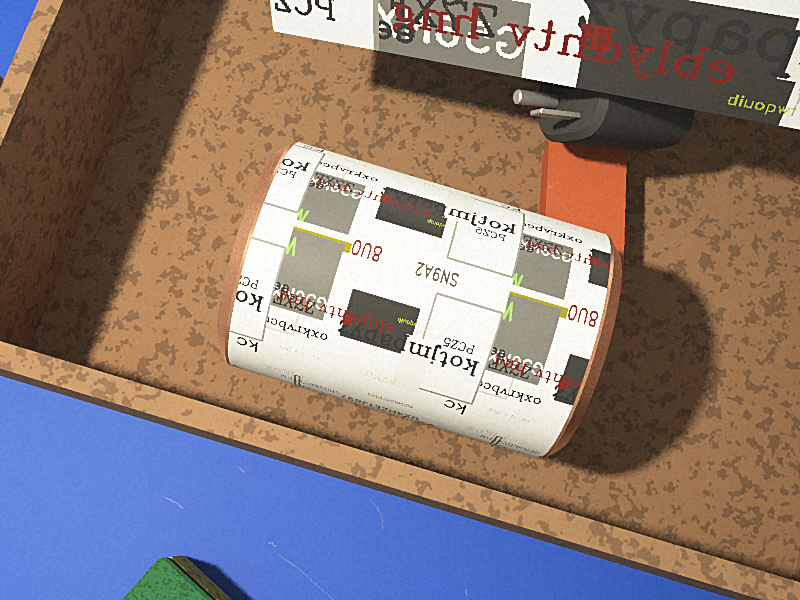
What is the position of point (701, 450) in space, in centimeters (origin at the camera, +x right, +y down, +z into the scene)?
(10.8, 5.4, 32.9)

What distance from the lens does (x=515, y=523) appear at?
253mm

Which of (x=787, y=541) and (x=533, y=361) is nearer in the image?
(x=533, y=361)

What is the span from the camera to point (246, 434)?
0.852 feet

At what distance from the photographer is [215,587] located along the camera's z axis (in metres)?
0.315

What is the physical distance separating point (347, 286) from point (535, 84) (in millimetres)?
151

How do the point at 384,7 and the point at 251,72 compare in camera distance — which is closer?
the point at 384,7

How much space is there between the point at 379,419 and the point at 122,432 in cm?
9.4

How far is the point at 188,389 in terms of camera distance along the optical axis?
1.099 ft

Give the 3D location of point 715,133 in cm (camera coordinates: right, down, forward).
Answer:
(12.3, -6.5, 35.8)

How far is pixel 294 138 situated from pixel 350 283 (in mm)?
121

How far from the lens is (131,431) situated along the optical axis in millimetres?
335

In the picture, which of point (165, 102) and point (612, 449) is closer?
point (612, 449)

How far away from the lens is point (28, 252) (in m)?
0.317

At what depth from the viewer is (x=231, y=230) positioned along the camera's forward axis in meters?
0.350

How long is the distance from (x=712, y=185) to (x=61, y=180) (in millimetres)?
242

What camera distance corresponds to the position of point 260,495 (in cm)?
32.9
